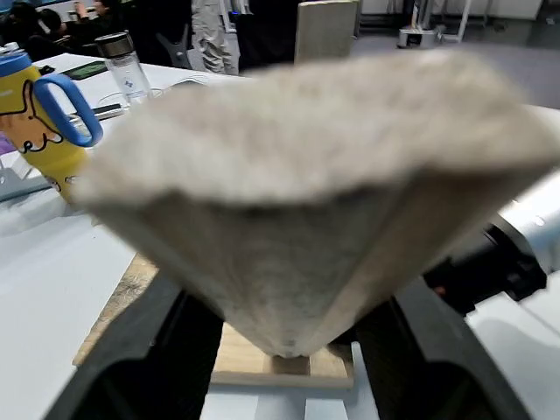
Using depth, how far is the spot at pixel (114, 304) from the spot at pixel (30, 315) in cm? A rough figure will do. Don't use digits.
eight centimetres
Does the spot at pixel (114, 304) or the spot at pixel (488, 196) sit farther from the camera?
the spot at pixel (114, 304)
How long would a straight line from the spot at pixel (87, 276) to the spot at pixel (488, 196) be in cm? A rough figure will do. Don't use digits.
thirty-three centimetres
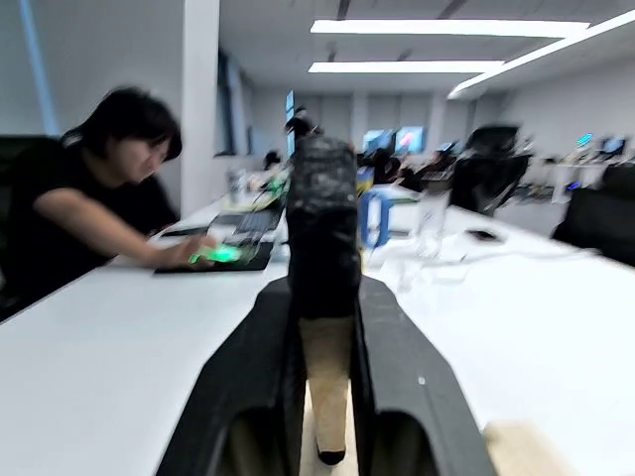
Using depth, how far is the spot at pixel (461, 276) from the spot at pixel (495, 430) in cm? A rough figure will do. Don't use digits.
forty-one centimetres
Does the spot at pixel (461, 276) or the spot at pixel (70, 440) sit farther from the camera?
the spot at pixel (461, 276)
How long would a straight line from the spot at pixel (186, 260) to the spot at pixel (75, 404) be in cm? A rough figure will do. Don't use digits.
forty centimetres
